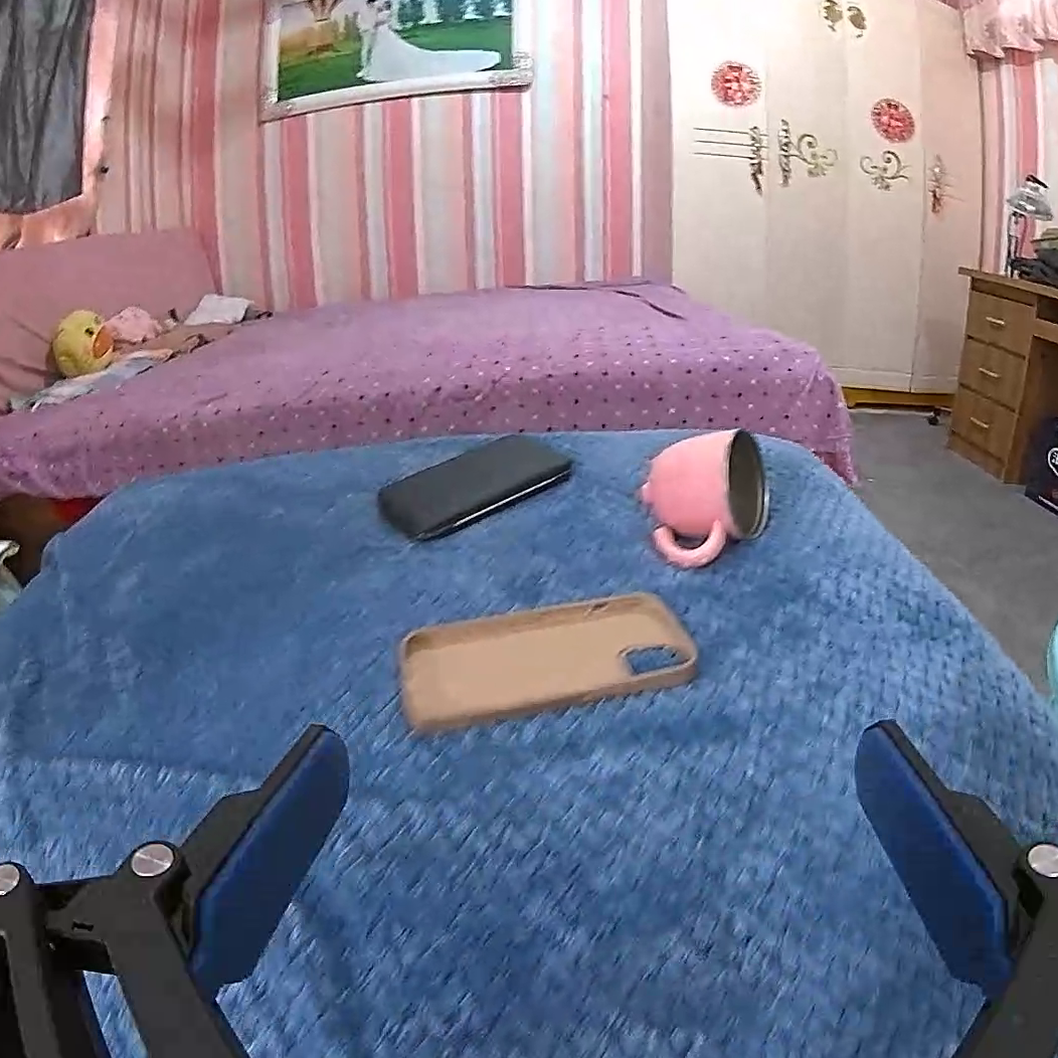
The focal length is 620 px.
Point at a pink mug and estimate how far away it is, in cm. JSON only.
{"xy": [701, 492], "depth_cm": 40.5}
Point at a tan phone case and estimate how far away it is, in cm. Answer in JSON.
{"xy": [517, 664], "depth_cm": 32.0}
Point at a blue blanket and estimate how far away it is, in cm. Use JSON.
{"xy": [618, 958], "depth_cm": 18.1}
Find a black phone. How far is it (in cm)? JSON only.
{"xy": [438, 501], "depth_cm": 46.2}
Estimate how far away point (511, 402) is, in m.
1.084
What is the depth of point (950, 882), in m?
0.068
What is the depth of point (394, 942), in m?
0.180
